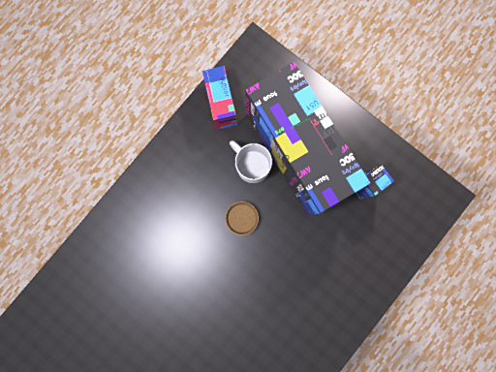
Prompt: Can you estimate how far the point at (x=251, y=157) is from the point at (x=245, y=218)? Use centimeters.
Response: 13.3

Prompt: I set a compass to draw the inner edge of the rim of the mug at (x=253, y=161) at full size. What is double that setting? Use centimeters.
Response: 7.0

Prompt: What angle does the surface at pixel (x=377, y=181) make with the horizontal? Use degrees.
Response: 0

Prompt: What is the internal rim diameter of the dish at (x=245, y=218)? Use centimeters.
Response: 6.7

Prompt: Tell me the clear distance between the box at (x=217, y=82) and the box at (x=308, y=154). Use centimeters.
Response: 2.5

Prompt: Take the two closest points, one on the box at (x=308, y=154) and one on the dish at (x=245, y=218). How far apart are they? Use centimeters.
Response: 8.9

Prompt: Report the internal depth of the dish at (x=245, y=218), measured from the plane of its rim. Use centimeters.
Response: 1.5

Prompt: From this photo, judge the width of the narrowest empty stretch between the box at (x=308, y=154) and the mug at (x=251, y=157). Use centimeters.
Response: 1.0

